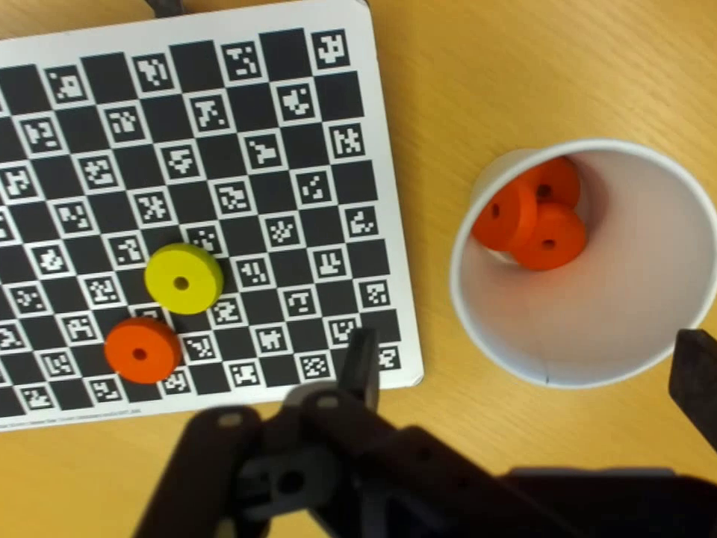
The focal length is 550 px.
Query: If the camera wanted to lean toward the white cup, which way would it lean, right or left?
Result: Right
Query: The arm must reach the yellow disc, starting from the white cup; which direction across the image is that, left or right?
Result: Left
